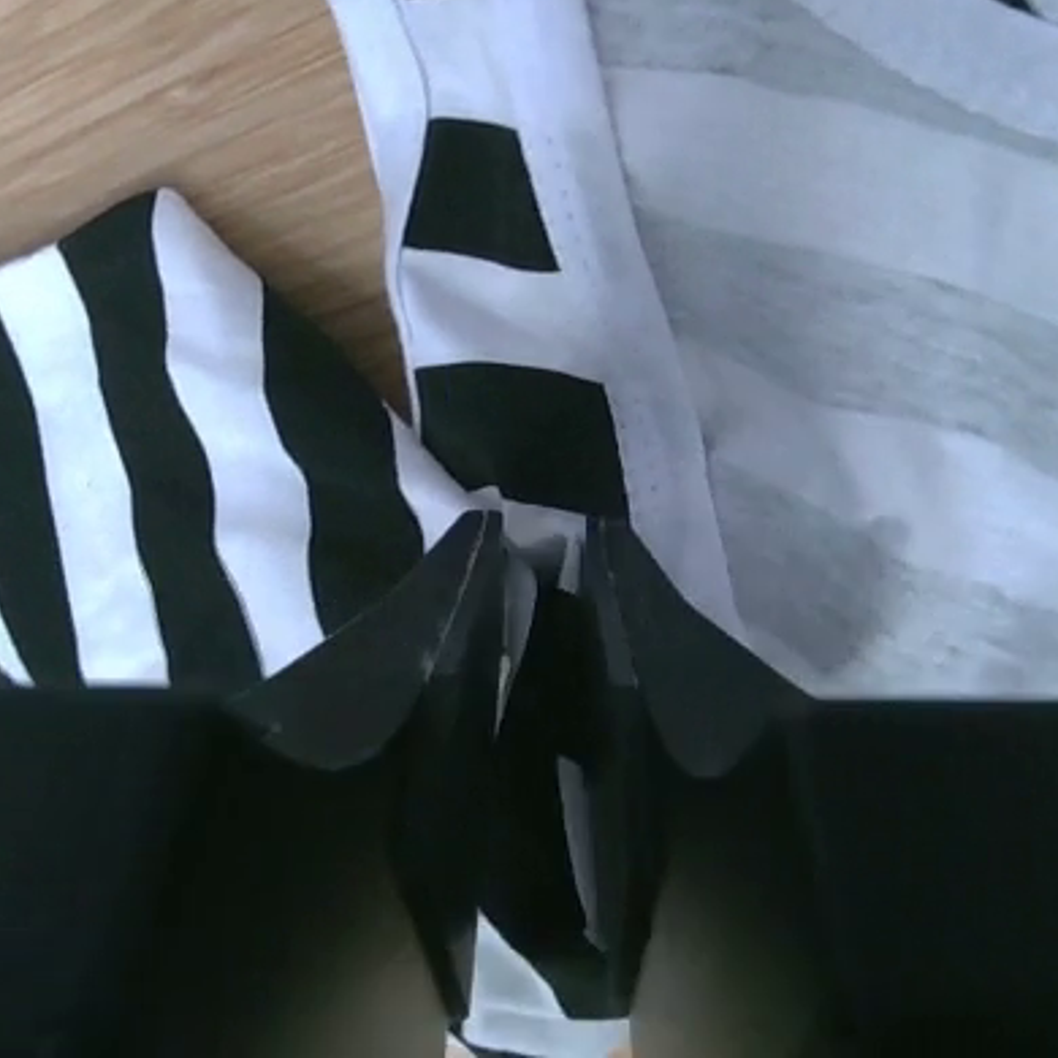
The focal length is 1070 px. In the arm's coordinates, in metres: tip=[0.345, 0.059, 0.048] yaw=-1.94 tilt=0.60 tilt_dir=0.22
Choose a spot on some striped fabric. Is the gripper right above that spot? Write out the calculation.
Striped fabric: at (864, 231)
Going straight down, the gripper lands at: (537, 533)
Offset right in the image ≈ 0.038 m
Offset up in the image ≈ 0.041 m
Image right, in the arm's axes = (cos(yaw), sin(yaw)) = (cos(-1.94), sin(-1.94)) = (-0.361, -0.933)
Image up, in the arm's axes = (-sin(yaw), cos(yaw)) = (0.933, -0.361)
Move = offset right × image right + offset up × image up = 0.038 × (-0.361, -0.933) + 0.041 × (0.933, -0.361) = (0.025, -0.050) m
New position = tip + move = (0.345, 0.059) + (0.025, -0.050) = (0.370, 0.009) m
Distance to move = √(0.025² + (-0.050)²) = 0.056 m
Lined up (within 0.02 m)? 0.056 ≥ 0.02, so no
